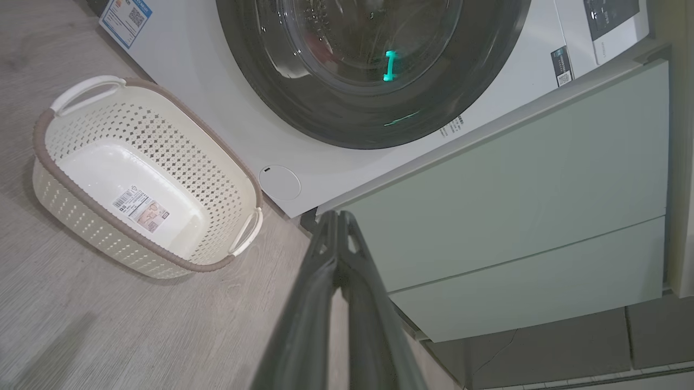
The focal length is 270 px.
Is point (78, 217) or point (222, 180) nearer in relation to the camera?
point (78, 217)

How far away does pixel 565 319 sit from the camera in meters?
0.970

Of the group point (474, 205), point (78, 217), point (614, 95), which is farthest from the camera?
point (474, 205)

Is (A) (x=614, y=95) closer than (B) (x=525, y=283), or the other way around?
(A) (x=614, y=95)

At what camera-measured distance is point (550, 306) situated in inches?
33.88

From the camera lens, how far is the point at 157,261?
14.14 inches

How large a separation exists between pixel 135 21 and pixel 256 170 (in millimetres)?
380

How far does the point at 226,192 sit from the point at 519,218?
2.227 feet

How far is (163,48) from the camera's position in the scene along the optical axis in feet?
1.694

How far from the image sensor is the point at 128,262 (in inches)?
14.99

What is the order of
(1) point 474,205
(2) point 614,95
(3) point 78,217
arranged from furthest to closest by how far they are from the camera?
(1) point 474,205, (2) point 614,95, (3) point 78,217

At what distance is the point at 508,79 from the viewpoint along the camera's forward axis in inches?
17.78

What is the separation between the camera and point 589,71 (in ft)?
1.397

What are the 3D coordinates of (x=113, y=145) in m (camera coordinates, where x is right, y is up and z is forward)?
(-0.417, 0.077, 0.458)

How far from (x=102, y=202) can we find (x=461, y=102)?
0.621 m

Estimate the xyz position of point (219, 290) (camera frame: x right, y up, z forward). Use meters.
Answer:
(-0.252, -0.204, 0.524)

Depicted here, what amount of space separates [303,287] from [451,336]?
1243 mm

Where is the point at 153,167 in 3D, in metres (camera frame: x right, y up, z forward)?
(-0.373, 0.042, 0.503)

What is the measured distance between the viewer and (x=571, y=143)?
0.510 meters

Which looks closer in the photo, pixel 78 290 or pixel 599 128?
pixel 78 290

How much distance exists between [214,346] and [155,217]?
0.259 meters

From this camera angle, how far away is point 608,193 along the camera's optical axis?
1.867ft

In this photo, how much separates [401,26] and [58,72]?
0.612 m
